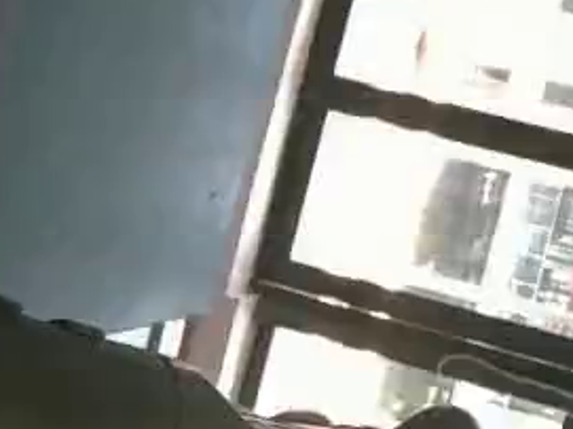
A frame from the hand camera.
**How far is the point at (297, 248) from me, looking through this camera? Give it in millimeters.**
2660 millimeters

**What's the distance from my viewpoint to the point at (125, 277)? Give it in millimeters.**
656 millimeters

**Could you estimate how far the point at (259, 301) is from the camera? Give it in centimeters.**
256.3 centimeters

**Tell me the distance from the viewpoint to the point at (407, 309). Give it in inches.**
96.9 inches

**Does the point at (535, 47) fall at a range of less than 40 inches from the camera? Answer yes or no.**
no

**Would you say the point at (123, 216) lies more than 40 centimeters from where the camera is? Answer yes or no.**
yes

